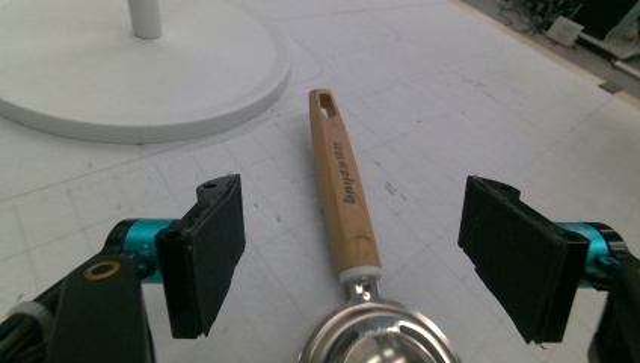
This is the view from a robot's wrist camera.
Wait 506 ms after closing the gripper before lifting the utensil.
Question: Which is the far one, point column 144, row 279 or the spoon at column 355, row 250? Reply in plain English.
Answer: It's the spoon at column 355, row 250.

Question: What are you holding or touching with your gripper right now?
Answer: Nothing, my two fingers are open and empty.

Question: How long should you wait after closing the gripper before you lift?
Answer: 506 ms

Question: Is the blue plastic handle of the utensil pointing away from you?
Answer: The handle is brown wood, not blue plastic.

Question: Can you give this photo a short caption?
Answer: A kitchen utensil with a shiny round metal head lies on a white tabletop.

